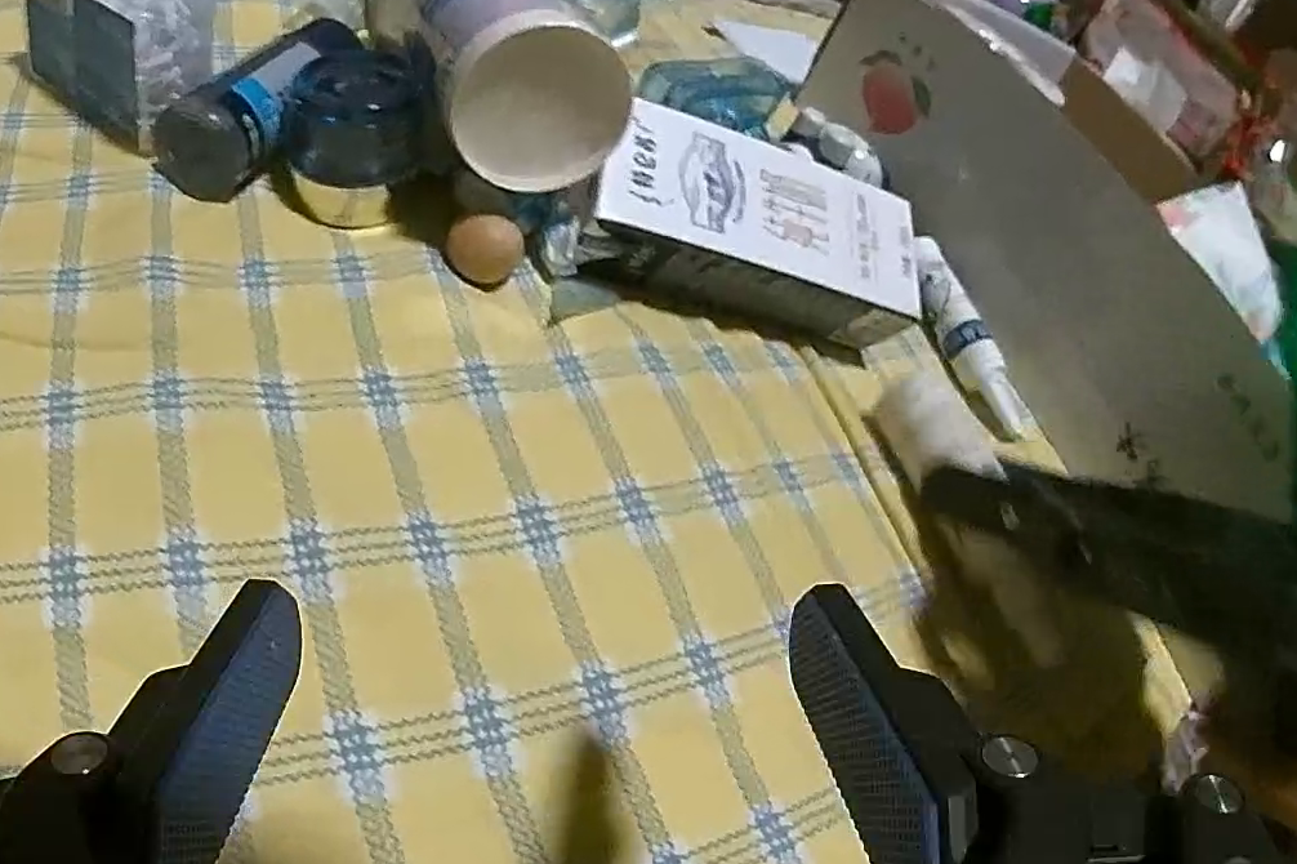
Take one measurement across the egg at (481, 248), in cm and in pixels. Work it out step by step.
Actual span ≈ 2.6 cm
Endpoints: (444, 236), (523, 262)
Apparent span = sqrt((523 - 444)^2 + (262 - 236)^2) = 83 px
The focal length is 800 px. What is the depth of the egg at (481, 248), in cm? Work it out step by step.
Depth = focal length * actual span / apparent span = 800 * 2.6 / 83 = 25.1 cm
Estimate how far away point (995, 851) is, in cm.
5.8
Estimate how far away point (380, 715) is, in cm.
15.9
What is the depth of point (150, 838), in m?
0.064
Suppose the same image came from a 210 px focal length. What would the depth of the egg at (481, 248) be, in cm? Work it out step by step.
Depth = focal length * actual span / apparent span = 210 * 2.6 / 83 = 6.6 cm
